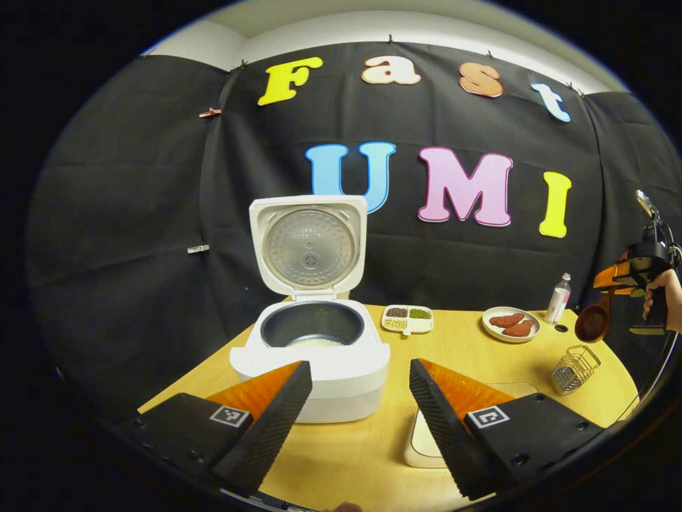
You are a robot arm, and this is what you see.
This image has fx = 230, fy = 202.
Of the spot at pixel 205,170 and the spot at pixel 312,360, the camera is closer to the spot at pixel 312,360.
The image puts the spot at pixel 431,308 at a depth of 80.0 cm.
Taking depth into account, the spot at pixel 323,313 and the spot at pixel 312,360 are 24.2 cm apart.
